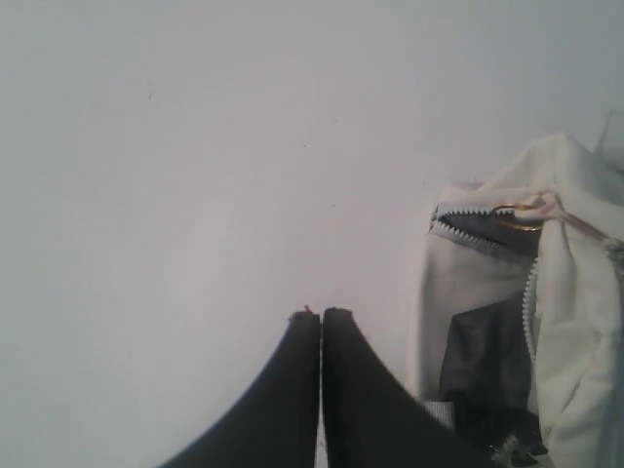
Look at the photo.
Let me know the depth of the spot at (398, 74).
41.2 centimeters
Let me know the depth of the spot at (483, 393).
27.9 centimeters
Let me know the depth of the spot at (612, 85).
40.9 centimeters
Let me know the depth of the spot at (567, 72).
41.2 centimeters
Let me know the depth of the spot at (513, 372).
27.9 centimeters
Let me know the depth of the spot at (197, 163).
40.0 centimeters
